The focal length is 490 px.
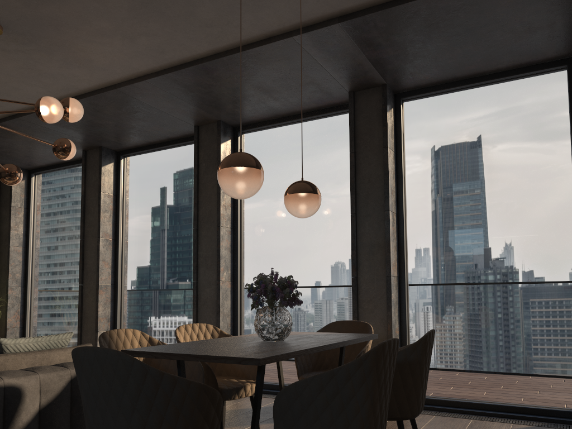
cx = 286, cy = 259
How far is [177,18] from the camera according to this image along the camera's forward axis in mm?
3610

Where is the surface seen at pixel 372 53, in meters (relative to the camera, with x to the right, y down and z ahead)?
(0.71, -1.69, 4.05)

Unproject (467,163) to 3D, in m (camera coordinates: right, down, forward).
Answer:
(1.66, -0.88, 4.51)

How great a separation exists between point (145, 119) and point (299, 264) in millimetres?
2360

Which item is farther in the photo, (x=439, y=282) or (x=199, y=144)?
(x=199, y=144)

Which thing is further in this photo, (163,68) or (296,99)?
(296,99)

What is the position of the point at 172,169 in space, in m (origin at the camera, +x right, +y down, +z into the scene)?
(-1.44, -1.14, 6.24)

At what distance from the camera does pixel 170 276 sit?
6.13 meters

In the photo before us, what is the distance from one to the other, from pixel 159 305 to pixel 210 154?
6.56 ft

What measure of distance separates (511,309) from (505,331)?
200 millimetres

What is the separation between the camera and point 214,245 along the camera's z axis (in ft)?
18.0

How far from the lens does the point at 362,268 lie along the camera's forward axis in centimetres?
465

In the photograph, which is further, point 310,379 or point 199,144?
point 199,144

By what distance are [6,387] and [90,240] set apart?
4.04m

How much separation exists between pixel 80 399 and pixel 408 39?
3504mm

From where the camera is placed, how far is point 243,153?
246 centimetres

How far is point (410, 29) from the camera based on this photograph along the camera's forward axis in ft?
12.1

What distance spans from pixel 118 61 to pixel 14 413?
2.99m

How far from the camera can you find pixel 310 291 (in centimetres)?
519

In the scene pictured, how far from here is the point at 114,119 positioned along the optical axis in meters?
5.51

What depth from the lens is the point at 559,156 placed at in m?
4.15

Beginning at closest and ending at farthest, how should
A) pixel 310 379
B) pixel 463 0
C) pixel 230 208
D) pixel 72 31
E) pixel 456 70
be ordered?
1. pixel 310 379
2. pixel 463 0
3. pixel 72 31
4. pixel 456 70
5. pixel 230 208

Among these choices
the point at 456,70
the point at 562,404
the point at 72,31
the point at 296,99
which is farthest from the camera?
the point at 296,99
